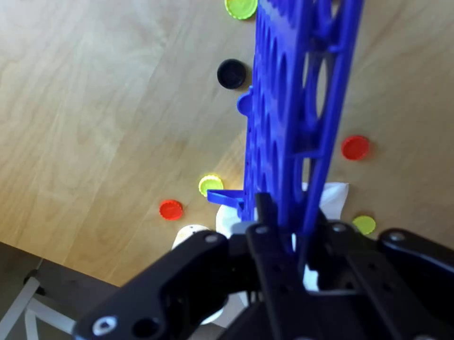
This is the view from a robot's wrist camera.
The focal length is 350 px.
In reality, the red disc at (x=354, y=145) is 3 centimetres wide.
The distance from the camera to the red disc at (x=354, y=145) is 41 centimetres.
